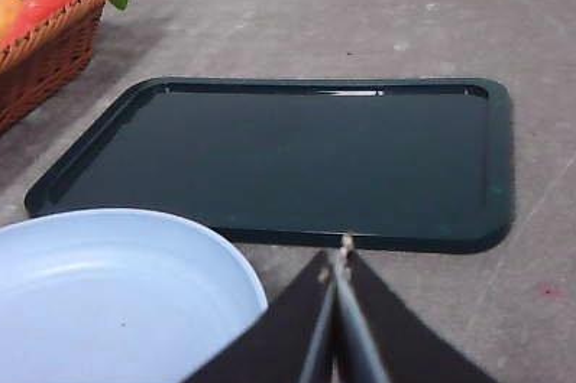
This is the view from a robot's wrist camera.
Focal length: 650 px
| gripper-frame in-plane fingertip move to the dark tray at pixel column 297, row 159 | left 2.2 centimetres / down 7.7 centimetres |
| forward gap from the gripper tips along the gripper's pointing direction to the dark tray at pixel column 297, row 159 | 23.9 centimetres |
